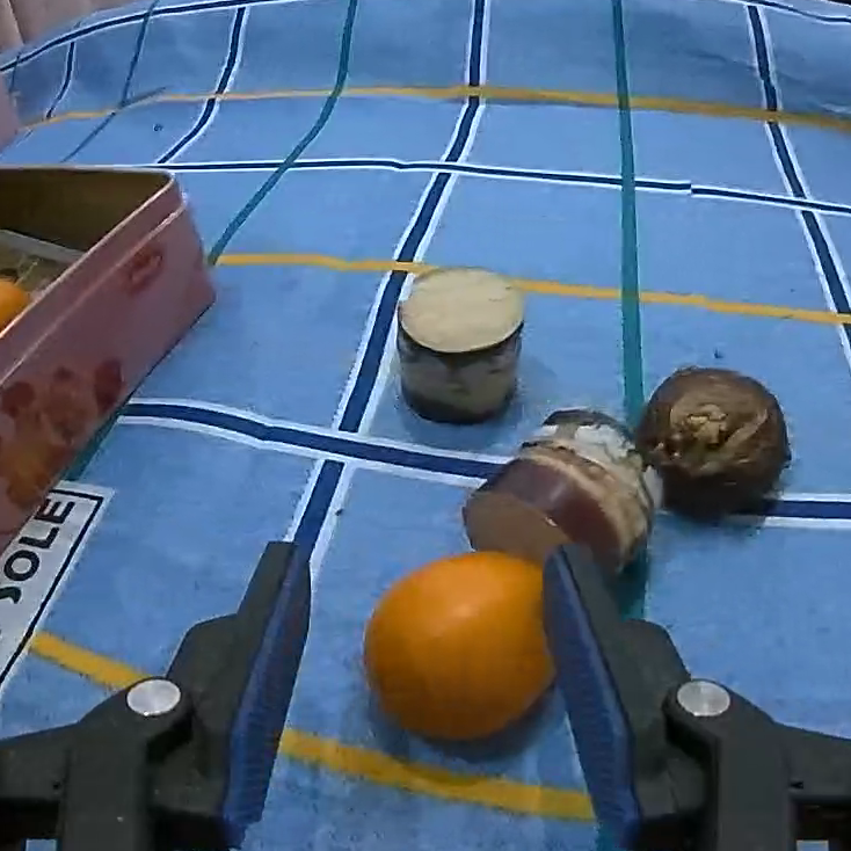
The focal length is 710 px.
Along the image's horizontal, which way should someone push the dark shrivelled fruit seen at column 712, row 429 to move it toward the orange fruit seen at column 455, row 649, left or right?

left

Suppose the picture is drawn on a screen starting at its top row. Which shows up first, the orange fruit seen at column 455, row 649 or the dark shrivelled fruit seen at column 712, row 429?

the dark shrivelled fruit

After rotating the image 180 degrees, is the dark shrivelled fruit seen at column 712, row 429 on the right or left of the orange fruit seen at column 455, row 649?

left

